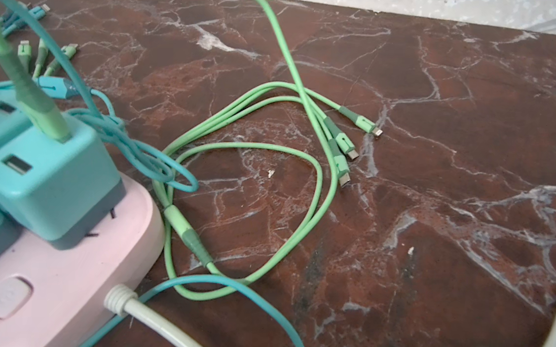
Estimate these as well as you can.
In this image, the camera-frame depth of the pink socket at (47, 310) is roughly 15.2 centimetres.
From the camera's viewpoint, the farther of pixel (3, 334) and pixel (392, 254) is pixel (392, 254).
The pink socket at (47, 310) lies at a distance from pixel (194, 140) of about 13.2 centimetres.
